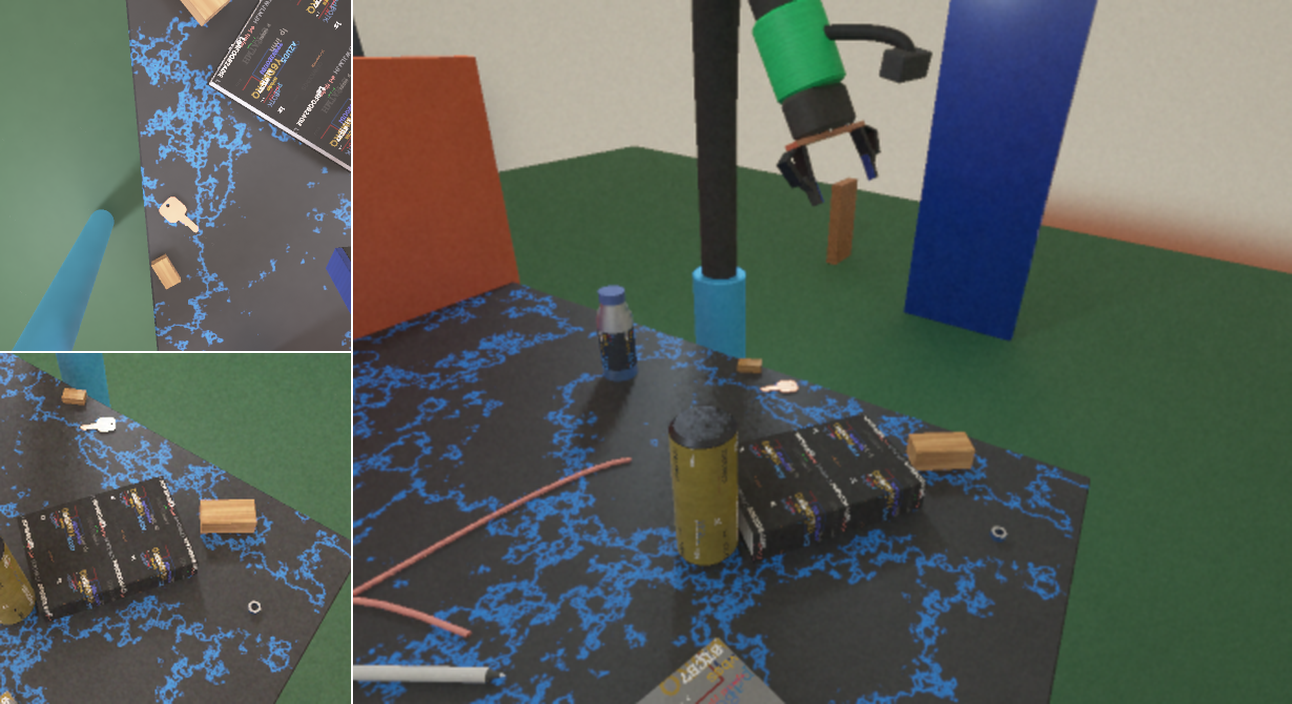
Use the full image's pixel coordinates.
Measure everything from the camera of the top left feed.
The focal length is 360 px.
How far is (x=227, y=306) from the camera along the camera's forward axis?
40.2cm

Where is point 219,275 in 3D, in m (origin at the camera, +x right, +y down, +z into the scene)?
(0.045, 0.106, 0.395)

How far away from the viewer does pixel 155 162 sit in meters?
0.370

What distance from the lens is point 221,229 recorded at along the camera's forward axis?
0.387 m

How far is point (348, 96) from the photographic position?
33.9cm

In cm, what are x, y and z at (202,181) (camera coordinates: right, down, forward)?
(2.6, 0.6, 37.7)

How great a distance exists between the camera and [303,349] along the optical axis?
0.416m

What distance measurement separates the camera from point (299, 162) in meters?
0.381

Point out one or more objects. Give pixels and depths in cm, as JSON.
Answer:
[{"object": "book", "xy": [334, 74], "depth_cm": 33.5}, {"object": "key", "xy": [176, 213], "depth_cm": 37.7}]

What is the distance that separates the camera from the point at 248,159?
1.235 feet

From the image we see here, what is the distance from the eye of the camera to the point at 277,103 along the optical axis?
33.5cm
